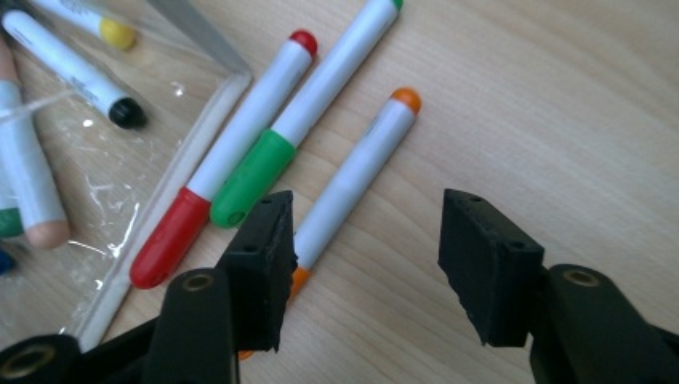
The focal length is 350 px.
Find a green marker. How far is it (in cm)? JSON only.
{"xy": [269, 156], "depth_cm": 15.0}
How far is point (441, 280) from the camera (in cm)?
14.7
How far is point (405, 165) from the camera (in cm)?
15.7
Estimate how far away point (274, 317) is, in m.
0.07
